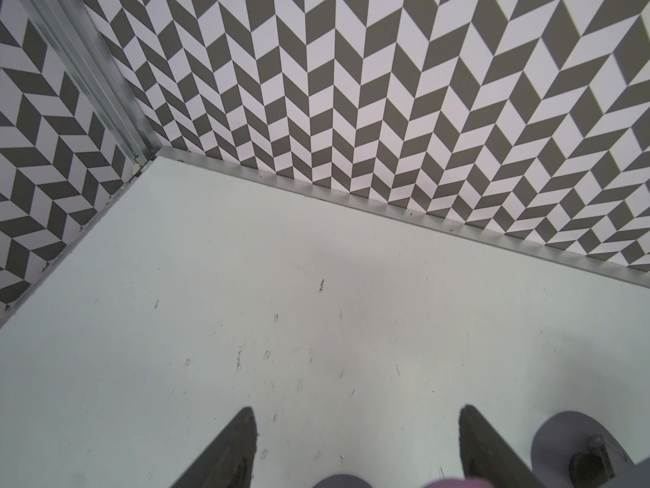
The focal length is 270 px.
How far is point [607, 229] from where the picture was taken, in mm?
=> 280
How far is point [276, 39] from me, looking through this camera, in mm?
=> 262
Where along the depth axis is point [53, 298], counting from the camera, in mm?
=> 265
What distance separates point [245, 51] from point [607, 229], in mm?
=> 413
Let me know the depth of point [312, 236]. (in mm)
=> 316
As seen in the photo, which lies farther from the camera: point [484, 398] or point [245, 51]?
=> point [245, 51]
